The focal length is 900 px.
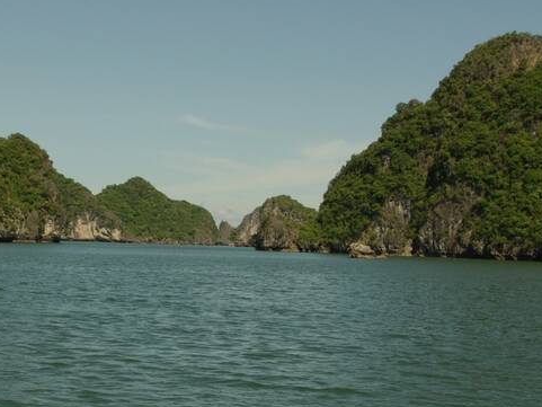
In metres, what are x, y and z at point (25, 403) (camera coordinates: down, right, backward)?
(3.02, -3.70, -13.23)

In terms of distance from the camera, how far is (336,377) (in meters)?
17.7

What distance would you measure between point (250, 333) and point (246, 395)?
405 inches

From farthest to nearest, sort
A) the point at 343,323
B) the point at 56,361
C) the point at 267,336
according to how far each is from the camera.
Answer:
1. the point at 343,323
2. the point at 267,336
3. the point at 56,361

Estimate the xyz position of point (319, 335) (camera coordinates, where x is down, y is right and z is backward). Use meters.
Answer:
(3.70, 1.32, -25.49)

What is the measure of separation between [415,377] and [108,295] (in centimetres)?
2298

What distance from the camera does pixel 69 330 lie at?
23.5m

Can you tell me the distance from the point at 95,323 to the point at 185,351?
6587mm

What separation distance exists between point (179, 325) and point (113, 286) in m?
20.9

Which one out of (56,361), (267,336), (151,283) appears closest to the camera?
(56,361)

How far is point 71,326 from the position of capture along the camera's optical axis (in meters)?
24.8

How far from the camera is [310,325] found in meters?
28.5

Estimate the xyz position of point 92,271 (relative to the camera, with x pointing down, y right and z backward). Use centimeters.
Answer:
(510, -1339, -6667)

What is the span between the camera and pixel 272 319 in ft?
99.0

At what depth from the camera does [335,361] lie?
65.4 feet

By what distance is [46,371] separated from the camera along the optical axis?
16295mm

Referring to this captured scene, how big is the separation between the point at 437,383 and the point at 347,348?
4.93 metres

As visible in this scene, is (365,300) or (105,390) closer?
(105,390)

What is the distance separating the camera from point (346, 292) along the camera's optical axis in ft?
159

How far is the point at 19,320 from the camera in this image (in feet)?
83.5

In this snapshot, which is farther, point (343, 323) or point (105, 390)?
point (343, 323)

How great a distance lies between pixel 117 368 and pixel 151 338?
5469 mm

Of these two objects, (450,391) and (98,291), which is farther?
(98,291)
